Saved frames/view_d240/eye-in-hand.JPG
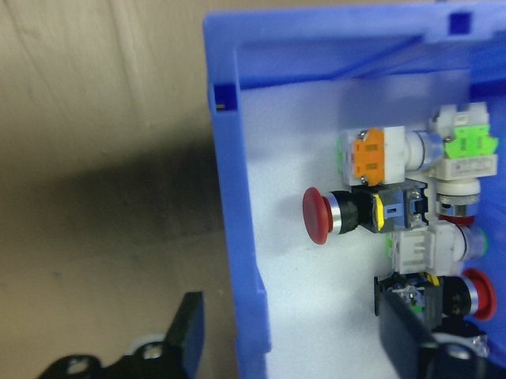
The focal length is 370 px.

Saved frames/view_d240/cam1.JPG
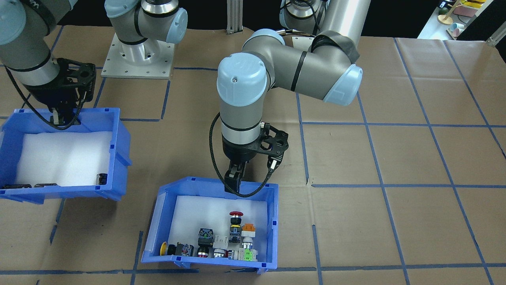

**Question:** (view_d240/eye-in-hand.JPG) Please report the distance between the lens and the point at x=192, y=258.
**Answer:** 286 millimetres

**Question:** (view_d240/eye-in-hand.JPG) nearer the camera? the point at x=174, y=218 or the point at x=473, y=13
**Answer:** the point at x=473, y=13

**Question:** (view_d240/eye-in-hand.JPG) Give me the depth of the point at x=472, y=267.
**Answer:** 298 millimetres

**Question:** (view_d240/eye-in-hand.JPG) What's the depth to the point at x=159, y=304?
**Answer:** 288 millimetres

